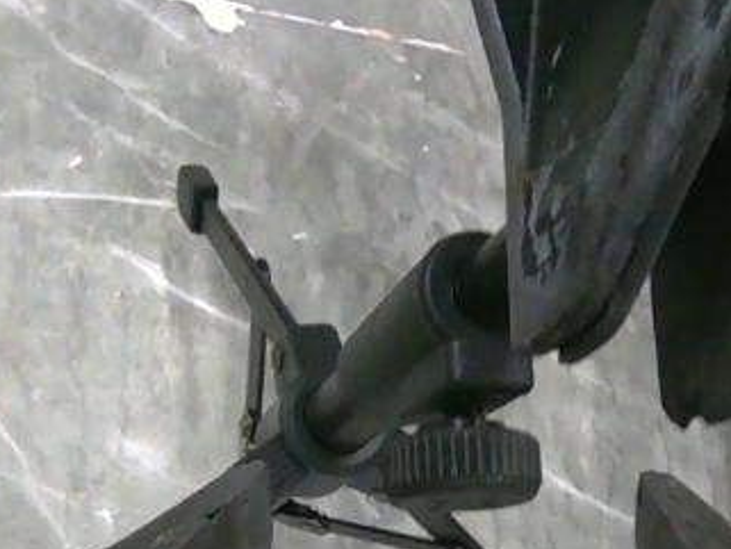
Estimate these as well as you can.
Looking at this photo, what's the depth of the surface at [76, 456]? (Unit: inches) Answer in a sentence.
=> The distance between the lens and the surface at [76, 456] is 11.8 inches.
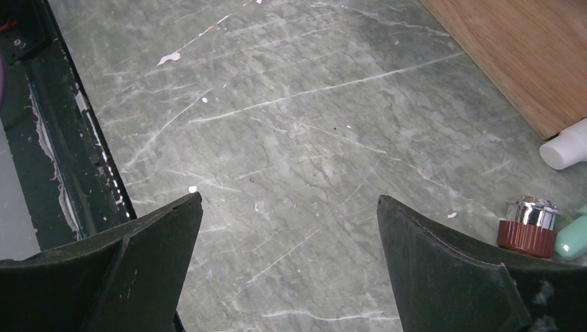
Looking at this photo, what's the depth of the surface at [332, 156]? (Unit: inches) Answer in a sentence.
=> The distance between the lens and the surface at [332, 156] is 12.2 inches.
